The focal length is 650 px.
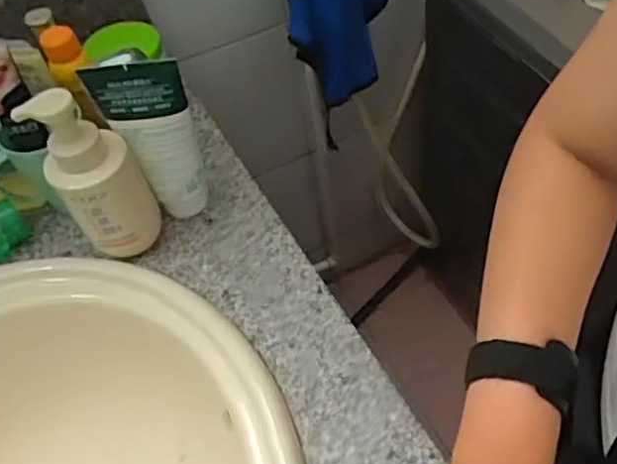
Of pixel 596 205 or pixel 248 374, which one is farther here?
pixel 248 374

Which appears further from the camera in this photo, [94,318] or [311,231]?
[311,231]

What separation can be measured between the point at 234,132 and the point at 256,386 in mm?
628

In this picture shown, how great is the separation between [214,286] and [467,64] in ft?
2.015

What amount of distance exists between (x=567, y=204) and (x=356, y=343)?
0.302 meters

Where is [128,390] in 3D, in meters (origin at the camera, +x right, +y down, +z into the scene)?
(-0.195, 0.173, 0.754)

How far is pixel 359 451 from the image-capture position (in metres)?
0.571

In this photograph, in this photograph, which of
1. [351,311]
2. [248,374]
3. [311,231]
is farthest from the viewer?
[351,311]

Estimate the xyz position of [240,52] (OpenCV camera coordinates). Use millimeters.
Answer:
(-102, -275, 1003)

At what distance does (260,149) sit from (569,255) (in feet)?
2.818

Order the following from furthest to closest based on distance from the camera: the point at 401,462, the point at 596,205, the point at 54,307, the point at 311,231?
the point at 311,231 > the point at 54,307 > the point at 401,462 > the point at 596,205

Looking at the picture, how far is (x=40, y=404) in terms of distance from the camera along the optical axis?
0.720 meters

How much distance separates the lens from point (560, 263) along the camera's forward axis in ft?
1.269

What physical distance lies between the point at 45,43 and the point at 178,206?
0.212 meters

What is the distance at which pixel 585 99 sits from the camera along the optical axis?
1.156 feet

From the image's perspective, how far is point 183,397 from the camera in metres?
0.770

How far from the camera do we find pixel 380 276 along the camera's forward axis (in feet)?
5.111

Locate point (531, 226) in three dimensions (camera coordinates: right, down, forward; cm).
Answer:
(13.8, -0.3, 38.8)

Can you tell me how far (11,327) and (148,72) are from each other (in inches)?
11.99

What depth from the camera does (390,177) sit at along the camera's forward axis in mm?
1261

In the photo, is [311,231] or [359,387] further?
[311,231]

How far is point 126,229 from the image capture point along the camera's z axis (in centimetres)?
66.4

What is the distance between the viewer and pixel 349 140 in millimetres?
1254
